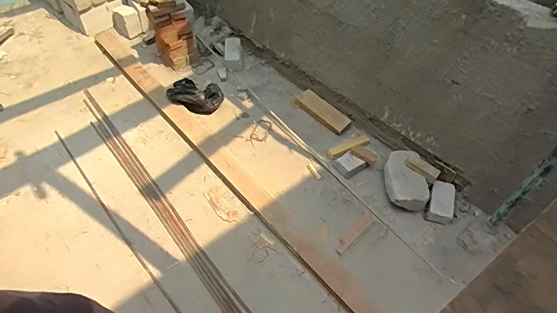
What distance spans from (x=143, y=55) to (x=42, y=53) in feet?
1.92

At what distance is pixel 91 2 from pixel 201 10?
0.66 meters

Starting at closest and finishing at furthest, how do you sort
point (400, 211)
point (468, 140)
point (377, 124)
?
point (468, 140) < point (400, 211) < point (377, 124)

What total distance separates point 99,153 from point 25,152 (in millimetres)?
345

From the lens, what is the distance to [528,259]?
435 mm

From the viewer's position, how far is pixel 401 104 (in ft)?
5.93

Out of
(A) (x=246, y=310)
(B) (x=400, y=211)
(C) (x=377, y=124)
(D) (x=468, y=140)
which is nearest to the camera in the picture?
(A) (x=246, y=310)

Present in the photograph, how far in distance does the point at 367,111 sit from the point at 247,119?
2.090ft

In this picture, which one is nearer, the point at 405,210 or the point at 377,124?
the point at 405,210

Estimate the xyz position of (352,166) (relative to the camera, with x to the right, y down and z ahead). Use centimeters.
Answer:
(36.4, 4.9, 188.5)

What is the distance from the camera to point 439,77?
1584mm

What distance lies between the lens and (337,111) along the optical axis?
2093 millimetres

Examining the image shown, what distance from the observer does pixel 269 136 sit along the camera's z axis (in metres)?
2.04

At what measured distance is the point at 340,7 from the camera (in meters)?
1.75

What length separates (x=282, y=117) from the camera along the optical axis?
211.8cm

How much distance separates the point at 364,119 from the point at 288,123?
40.8 centimetres

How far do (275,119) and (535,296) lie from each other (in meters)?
1.72

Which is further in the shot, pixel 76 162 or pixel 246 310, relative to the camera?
pixel 76 162

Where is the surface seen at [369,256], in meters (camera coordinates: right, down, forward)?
(0.382, 0.418, 1.609)

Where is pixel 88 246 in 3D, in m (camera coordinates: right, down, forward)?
(-0.791, 0.374, 1.602)

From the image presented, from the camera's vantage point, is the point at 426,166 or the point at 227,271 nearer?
the point at 227,271

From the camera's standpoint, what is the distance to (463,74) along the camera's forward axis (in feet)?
4.94

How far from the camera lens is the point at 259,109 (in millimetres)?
2142
